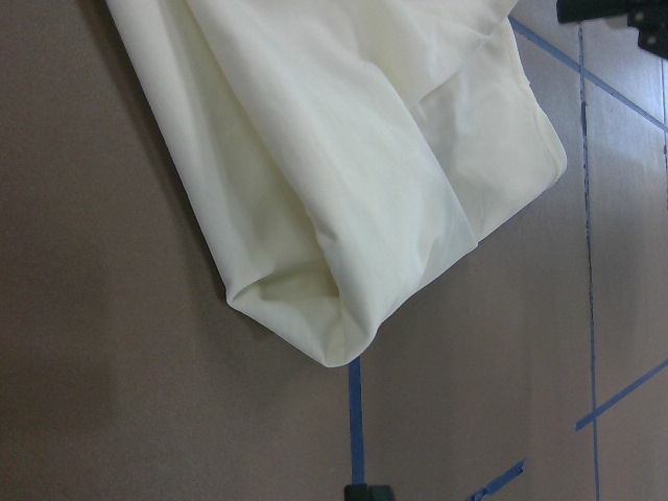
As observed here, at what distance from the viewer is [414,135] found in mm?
266

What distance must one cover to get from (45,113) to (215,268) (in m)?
0.09

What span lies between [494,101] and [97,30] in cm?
30.8

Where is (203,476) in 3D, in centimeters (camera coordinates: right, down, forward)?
(-5.7, 9.7, 21.1)

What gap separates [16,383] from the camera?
16.4 centimetres

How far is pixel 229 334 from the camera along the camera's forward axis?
0.22 m

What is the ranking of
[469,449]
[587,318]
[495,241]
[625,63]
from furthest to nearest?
[625,63] → [587,318] → [495,241] → [469,449]

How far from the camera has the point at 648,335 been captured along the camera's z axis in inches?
28.41

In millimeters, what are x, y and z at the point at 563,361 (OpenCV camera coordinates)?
(231, 110, 491)

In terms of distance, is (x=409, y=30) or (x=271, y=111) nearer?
(x=271, y=111)

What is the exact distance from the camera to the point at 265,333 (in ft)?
0.78

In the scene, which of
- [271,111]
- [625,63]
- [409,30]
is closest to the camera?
[271,111]

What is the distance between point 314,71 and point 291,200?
65mm

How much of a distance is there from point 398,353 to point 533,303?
20.3 cm

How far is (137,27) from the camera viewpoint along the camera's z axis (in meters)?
0.19

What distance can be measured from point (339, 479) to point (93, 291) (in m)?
0.17

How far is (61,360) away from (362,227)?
0.12 meters

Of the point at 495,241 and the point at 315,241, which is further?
the point at 495,241

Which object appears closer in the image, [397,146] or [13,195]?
[13,195]

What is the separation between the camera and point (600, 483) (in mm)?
555

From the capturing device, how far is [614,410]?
59.7 centimetres

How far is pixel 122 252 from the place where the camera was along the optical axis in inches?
7.52

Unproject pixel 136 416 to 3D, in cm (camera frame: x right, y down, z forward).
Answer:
(-7.8, 6.5, 19.2)
